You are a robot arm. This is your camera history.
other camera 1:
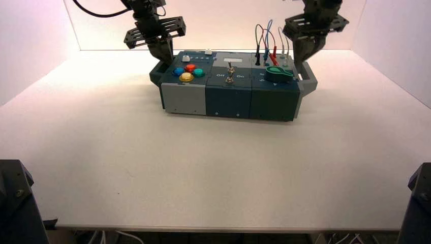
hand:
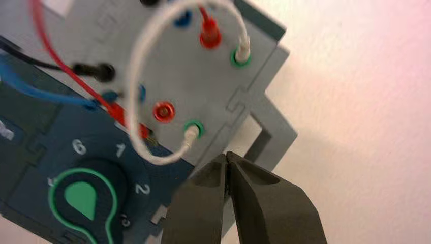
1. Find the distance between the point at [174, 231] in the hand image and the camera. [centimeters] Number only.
6.9
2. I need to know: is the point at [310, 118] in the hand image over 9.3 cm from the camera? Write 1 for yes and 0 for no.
1
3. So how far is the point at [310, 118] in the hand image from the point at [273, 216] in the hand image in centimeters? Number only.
12.2
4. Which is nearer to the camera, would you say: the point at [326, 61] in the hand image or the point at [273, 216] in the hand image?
point at [273, 216] in the hand image
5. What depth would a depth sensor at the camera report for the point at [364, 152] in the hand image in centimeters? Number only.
17.6
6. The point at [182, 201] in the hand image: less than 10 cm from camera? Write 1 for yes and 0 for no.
1
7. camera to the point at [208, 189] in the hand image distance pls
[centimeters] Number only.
8.3
